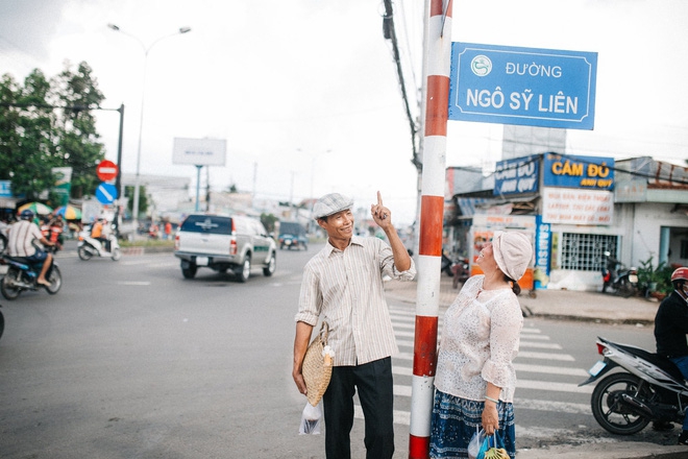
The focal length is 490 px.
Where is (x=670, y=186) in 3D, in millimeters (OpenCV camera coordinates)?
(10229, -1354, 15445)

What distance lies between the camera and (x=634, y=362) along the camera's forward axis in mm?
4309

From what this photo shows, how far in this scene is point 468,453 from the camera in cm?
243

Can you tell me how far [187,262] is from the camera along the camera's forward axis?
14.7 m

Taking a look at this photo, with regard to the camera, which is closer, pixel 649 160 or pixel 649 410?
pixel 649 410

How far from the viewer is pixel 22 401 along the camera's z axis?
4.52 meters

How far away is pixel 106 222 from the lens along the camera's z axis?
19625 millimetres

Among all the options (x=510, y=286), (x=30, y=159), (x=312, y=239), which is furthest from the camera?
(x=312, y=239)

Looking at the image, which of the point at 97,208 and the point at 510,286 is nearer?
the point at 510,286

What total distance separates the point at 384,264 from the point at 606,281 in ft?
50.9

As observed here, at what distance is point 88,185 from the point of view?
123ft

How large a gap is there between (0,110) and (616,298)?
3320 centimetres

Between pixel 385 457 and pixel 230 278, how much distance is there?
1389cm

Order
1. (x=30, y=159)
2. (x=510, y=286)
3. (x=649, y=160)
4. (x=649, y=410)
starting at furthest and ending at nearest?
(x=30, y=159), (x=649, y=160), (x=649, y=410), (x=510, y=286)

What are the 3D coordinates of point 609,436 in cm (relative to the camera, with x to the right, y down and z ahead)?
(234, 183, 436)

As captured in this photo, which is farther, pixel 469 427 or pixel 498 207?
pixel 498 207

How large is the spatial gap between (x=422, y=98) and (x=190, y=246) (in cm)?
847

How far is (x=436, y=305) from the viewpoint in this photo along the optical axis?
8.80 feet

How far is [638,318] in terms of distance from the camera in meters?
11.0

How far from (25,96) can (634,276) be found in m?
33.2

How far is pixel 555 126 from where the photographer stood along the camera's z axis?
2.84m

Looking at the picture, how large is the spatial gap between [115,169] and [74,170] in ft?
64.8

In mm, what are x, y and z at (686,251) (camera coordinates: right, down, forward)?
(11645, 762, 16781)
